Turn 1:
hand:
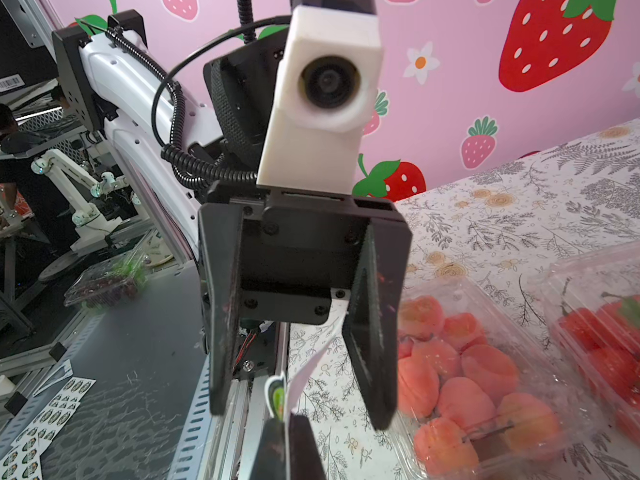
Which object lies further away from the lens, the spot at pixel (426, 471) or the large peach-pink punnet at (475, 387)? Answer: The large peach-pink punnet at (475, 387).
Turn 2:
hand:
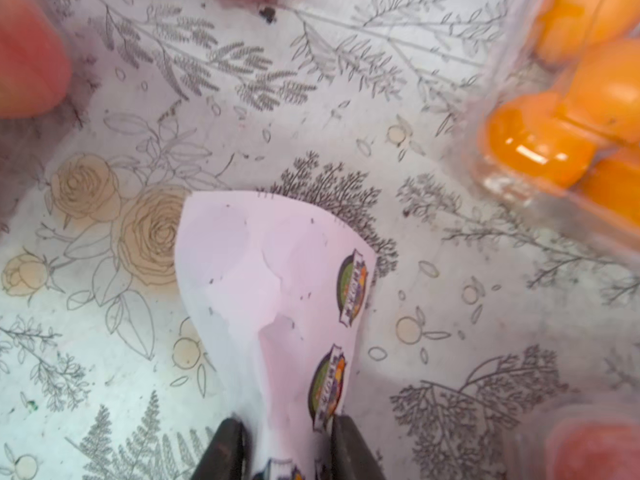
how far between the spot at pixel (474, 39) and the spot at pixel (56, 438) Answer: 222 mm.
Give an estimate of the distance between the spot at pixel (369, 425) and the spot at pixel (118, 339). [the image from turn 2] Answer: 96 mm.
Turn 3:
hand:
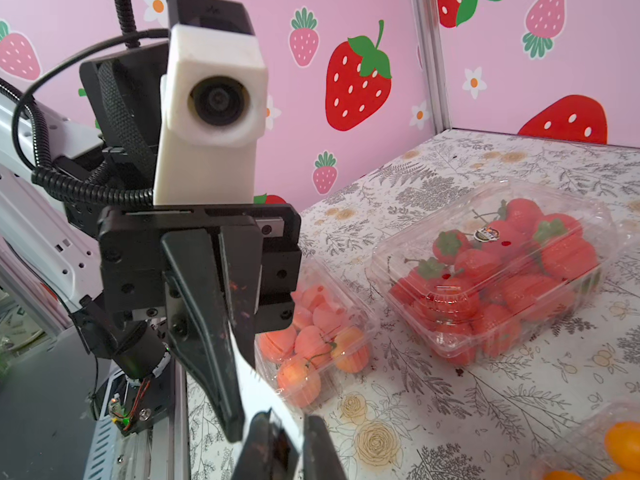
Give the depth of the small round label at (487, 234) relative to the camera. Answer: 348 mm.
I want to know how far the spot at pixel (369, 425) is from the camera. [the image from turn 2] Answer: 113 mm.
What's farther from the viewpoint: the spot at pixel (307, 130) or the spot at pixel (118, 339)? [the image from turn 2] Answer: The spot at pixel (307, 130).
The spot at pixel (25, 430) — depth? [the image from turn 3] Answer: 446 mm.
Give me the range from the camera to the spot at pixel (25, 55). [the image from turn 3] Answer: 514 mm.
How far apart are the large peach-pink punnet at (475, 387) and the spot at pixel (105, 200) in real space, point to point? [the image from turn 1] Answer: 1397 mm.
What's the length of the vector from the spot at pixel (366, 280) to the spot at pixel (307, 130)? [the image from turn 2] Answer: 63 mm.
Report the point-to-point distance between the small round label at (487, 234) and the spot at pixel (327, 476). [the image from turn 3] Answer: 327 mm.
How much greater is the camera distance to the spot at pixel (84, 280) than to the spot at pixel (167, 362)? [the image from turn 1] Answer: 224 mm.
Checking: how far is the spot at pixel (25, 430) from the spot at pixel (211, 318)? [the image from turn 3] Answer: 579 mm.
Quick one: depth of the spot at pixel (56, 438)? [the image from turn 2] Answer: 105 mm.
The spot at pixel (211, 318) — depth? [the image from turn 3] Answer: 125 mm.
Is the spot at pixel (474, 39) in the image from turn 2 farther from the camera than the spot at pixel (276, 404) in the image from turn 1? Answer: Yes.
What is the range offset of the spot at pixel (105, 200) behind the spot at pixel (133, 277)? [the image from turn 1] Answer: 532 mm.
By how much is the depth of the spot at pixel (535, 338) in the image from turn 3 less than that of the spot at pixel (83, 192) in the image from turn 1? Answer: 856 mm.
